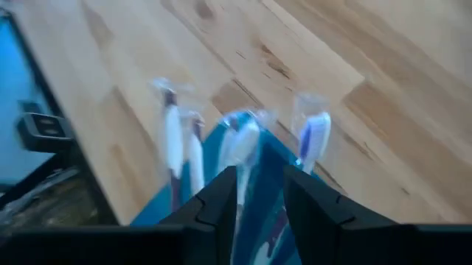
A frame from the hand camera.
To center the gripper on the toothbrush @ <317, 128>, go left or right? Right
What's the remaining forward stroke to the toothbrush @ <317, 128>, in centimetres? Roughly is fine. About 5 centimetres
